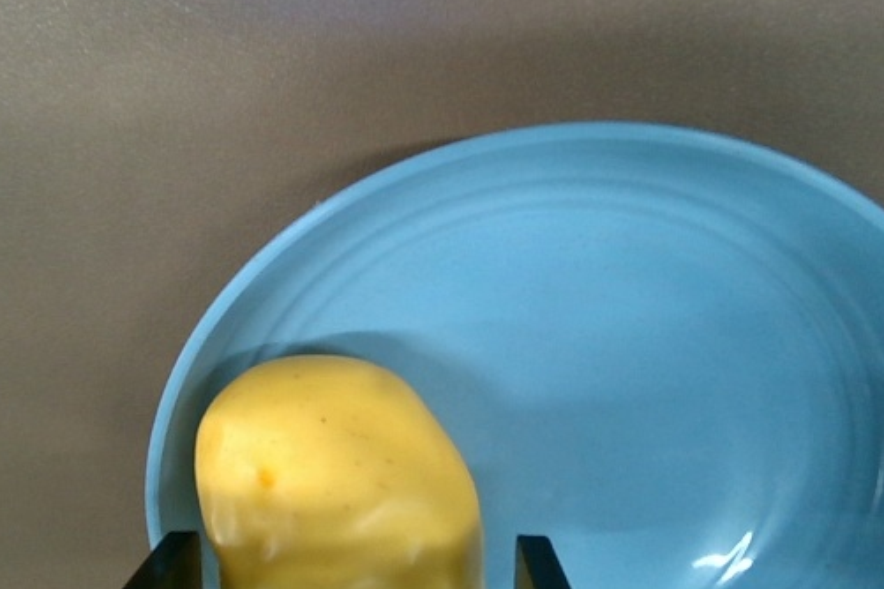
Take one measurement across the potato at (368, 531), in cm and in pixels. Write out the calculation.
True span ≈ 5.6 cm
Edges: (219, 570), (479, 504)
Apparent span = √((479 - 219)² + (570 - 504)²) = 268 px
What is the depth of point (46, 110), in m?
0.15
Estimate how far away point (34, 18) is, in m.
0.14
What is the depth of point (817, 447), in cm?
16.9
